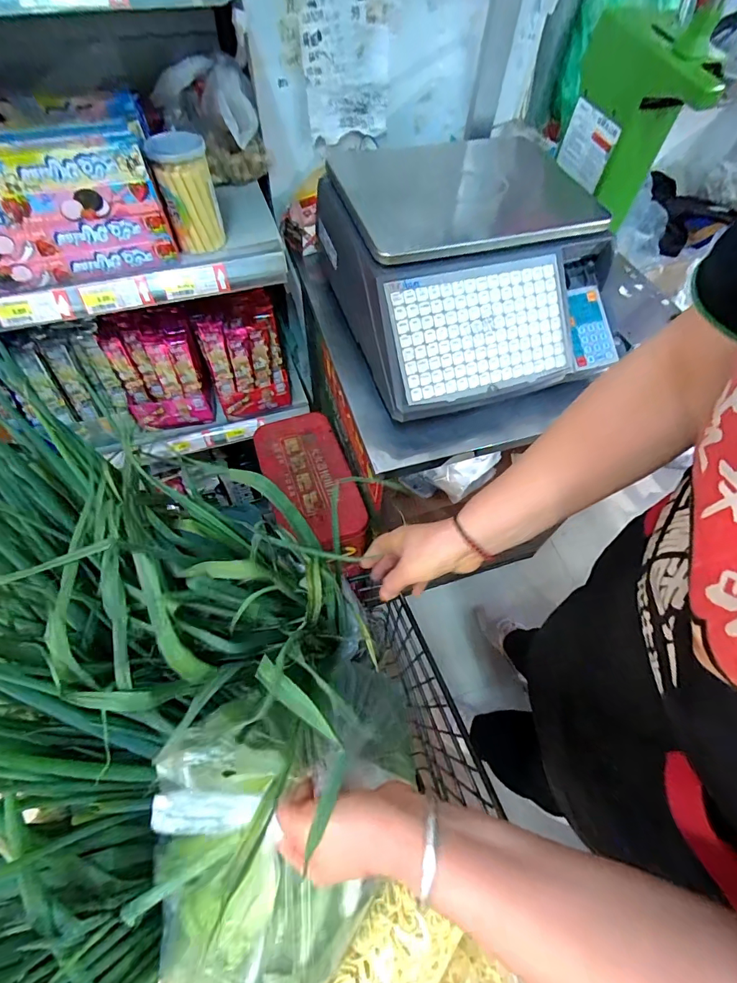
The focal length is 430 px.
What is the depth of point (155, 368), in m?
0.810
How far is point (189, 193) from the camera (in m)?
0.576
